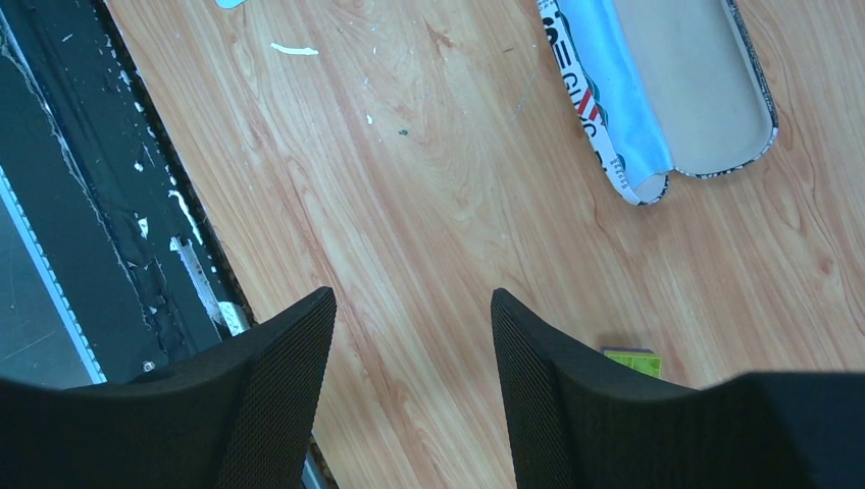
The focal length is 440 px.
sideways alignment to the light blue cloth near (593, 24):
11 cm right
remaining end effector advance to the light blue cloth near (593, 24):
19 cm
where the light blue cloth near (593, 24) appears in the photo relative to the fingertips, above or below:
above
